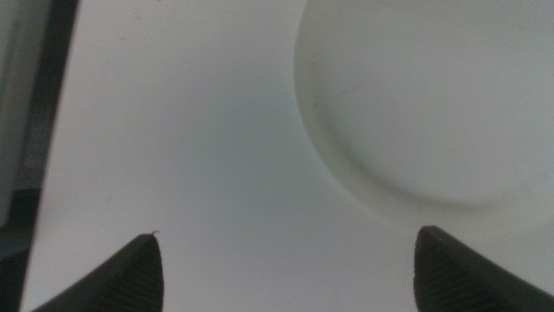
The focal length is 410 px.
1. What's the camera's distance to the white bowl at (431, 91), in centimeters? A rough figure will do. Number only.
24
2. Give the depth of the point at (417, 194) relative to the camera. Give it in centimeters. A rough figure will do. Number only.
24
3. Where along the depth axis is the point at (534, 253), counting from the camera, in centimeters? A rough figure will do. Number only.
23
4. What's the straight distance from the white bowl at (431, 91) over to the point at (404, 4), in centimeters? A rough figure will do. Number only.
5
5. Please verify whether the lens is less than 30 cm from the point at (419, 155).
yep
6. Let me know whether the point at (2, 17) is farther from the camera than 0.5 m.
nope
